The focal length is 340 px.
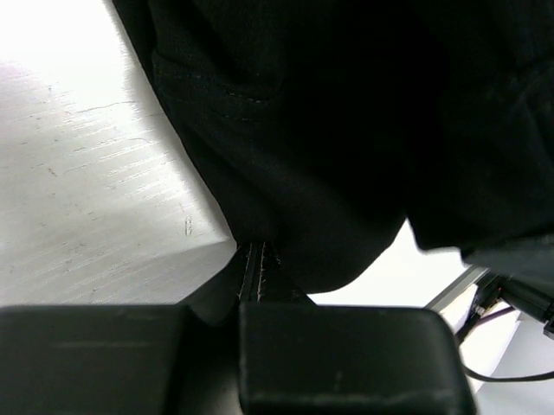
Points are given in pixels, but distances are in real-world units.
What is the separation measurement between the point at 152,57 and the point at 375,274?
197 millimetres

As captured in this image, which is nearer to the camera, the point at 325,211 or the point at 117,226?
the point at 117,226

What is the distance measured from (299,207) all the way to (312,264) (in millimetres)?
39

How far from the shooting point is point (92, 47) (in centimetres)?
8.7

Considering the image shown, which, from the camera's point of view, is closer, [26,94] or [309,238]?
[26,94]

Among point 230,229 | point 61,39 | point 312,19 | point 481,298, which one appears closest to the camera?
point 61,39

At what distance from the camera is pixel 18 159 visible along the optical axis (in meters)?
0.087

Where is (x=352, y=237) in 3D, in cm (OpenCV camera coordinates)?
(3.9, 1.3, 16.2)

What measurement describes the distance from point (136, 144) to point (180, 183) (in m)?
0.021

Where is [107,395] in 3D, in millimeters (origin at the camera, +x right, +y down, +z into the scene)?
(-14, 16, 29)

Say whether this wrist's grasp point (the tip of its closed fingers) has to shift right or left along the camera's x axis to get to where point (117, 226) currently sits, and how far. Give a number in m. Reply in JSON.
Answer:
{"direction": "left", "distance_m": 0.045}

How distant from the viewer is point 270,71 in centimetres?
11.1

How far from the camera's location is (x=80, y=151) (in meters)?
0.095

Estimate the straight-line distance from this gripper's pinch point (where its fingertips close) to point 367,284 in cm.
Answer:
11.7

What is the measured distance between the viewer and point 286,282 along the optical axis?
0.317 feet

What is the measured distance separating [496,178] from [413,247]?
16.5 cm

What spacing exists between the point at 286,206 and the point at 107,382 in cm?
11.2

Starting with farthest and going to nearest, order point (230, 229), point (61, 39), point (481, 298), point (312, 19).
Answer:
point (481, 298)
point (230, 229)
point (312, 19)
point (61, 39)

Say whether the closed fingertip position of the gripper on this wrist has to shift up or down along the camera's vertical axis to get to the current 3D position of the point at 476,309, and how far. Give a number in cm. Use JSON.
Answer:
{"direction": "down", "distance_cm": 10.9}

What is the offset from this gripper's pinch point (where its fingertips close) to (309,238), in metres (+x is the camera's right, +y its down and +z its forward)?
(0.023, -0.004, 0.004)

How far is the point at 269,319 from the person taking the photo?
33mm

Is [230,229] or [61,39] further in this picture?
[230,229]

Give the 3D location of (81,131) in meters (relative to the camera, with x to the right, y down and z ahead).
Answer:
(-0.052, -0.022, 0.094)

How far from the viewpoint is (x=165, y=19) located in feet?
0.297

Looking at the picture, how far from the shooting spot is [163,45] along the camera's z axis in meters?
0.094

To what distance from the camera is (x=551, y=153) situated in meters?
0.092
